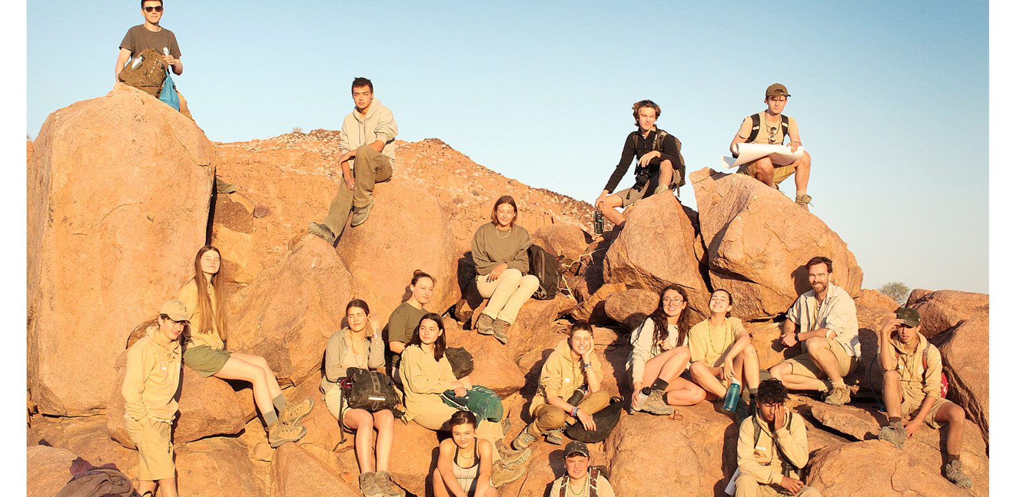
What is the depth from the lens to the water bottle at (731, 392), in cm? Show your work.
Edge pixels: (736, 379), (728, 411)
True span across the line of sight ≈ 32.4 cm
Apparent span = √((736 - 728)² + (411 - 379)²) = 33 px
Focal length ≈ 790 px
Depth = focal length × true span / apparent span = 790 × 32.4 / 33 = 775.6 cm
